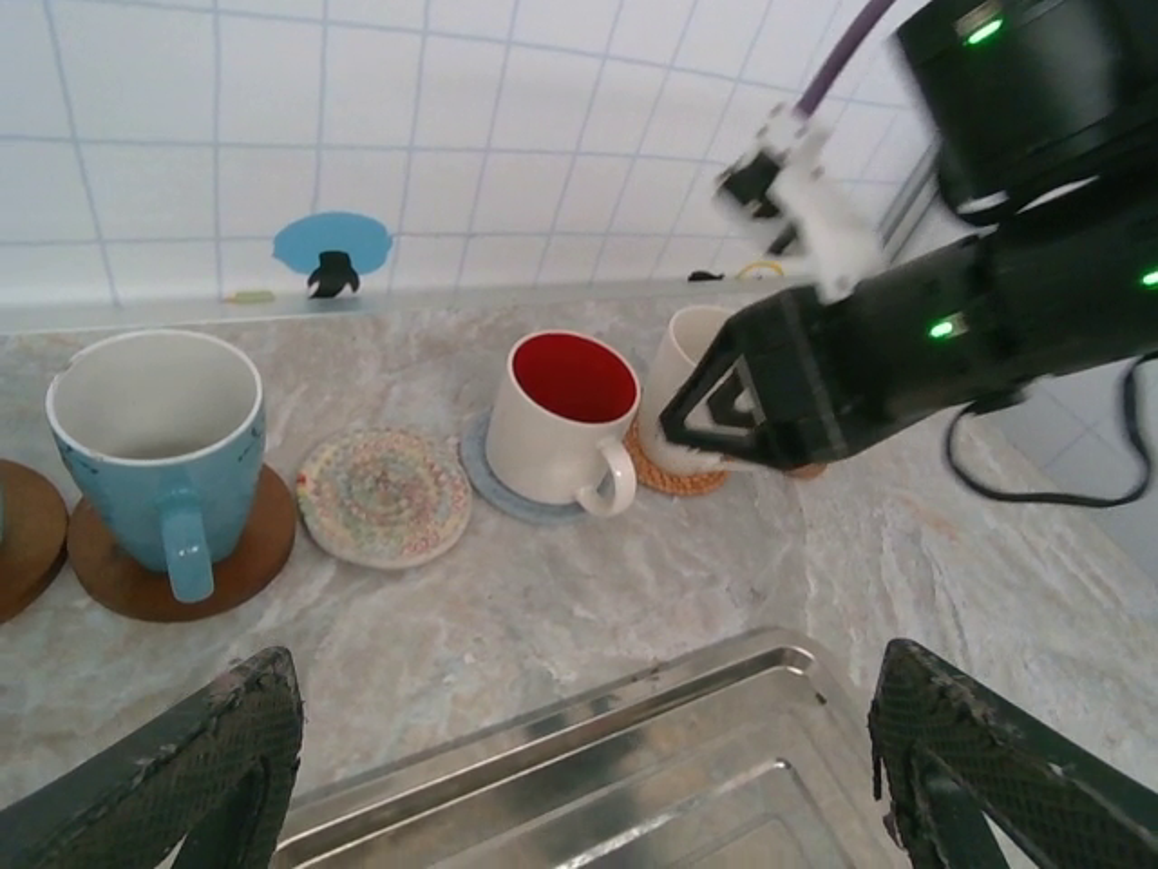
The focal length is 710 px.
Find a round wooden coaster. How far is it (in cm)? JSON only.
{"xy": [701, 484], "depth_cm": 51.8}
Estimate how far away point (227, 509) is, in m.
0.327
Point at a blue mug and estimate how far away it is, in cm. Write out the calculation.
Pixel: (154, 411)
Endpoints: (105, 340), (241, 532)
Apparent size = sqrt((241 - 105)^2 + (532 - 340)^2) = 235 px
Real size ≈ 10.8 cm
Distance from the camera = focal length * real size / apparent size = 710 * 10.8 / 235 = 32.6 cm
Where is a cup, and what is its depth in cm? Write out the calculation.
Pixel: (569, 390)
Endpoints: (552, 503), (589, 337)
Apparent size = sqrt((589 - 552)^2 + (503 - 337)^2) = 170 px
Real size ≈ 10.9 cm
Distance from the camera = focal length * real size / apparent size = 710 * 10.9 / 170 = 45.5 cm
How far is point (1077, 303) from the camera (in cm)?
20.7
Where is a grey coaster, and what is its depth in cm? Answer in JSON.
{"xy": [473, 448], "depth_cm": 48.1}
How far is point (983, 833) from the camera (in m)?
0.079
